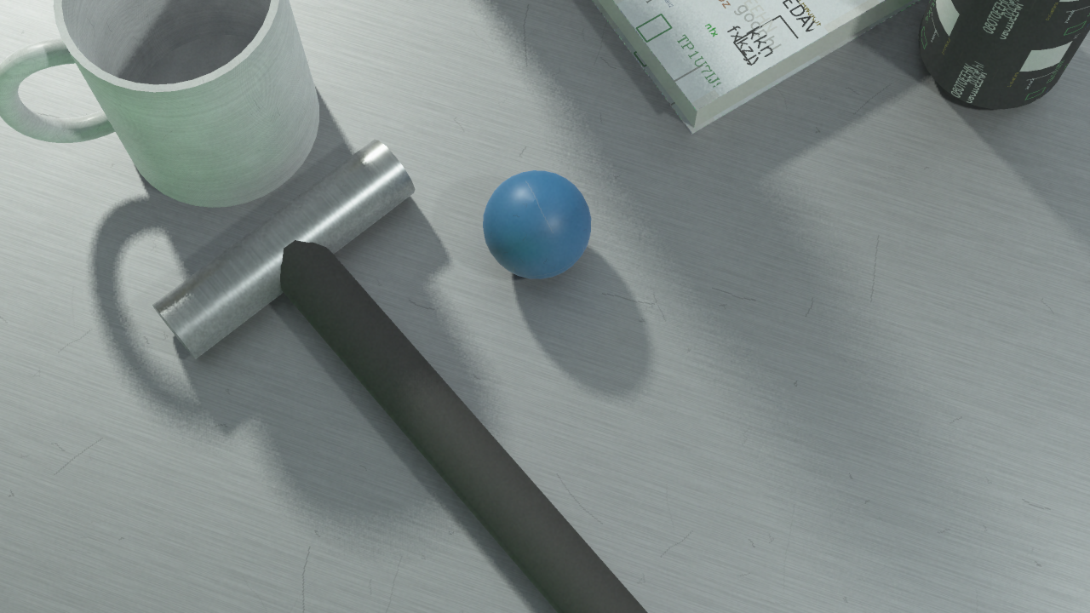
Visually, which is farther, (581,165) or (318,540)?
(581,165)

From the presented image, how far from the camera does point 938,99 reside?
0.649 meters

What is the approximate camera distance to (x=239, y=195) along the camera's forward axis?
2.056 ft

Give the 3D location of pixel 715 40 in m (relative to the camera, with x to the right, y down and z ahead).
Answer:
(0.071, -0.110, 0.636)

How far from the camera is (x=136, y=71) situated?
642 mm

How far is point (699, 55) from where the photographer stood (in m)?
0.633

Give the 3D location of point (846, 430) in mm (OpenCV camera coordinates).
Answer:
(117, 48, 598)

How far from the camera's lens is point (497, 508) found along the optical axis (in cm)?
56.4

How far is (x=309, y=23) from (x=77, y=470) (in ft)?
0.700

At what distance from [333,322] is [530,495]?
10.2cm

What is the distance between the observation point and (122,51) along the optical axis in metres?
0.624

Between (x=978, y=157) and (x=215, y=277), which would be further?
(x=978, y=157)

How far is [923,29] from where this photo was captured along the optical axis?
0.644m

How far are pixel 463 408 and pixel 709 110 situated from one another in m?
0.165

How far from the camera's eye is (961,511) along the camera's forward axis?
1.925 feet

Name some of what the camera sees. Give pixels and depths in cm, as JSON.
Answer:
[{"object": "ball", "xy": [536, 224], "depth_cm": 58.5}, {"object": "hammer", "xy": [389, 367], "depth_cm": 58.2}]

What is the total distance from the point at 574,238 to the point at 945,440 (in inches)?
6.45
